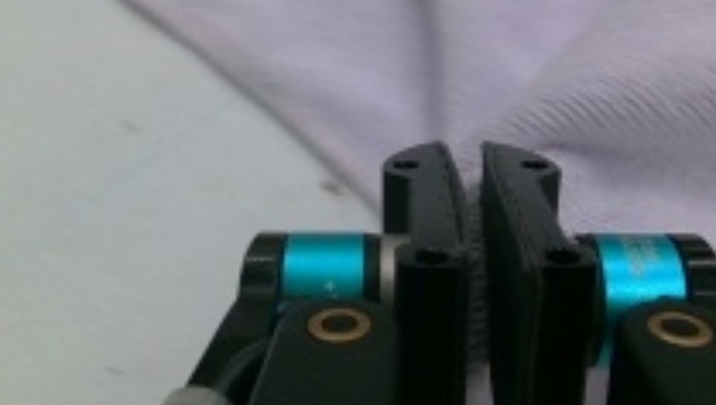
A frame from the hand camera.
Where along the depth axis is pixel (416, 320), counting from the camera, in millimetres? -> about 83 mm
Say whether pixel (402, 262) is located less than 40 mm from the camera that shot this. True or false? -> false
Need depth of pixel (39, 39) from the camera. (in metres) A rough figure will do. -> about 0.22 m
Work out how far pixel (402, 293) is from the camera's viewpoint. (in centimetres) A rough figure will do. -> about 8 cm
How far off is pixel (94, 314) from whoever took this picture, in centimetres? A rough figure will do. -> about 17 cm
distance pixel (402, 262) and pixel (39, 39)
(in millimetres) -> about 172 mm
